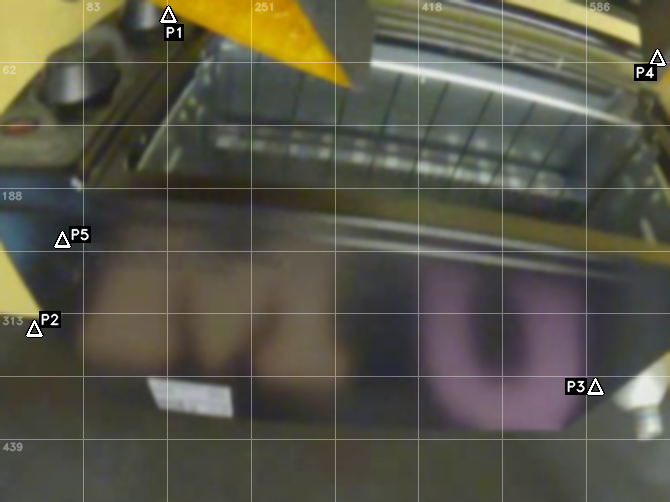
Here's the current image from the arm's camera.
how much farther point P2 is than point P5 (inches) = 17.0
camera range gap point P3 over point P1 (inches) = 1.6
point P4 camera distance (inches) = 4.6
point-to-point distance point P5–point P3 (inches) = 11.4
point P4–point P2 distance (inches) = 28.3
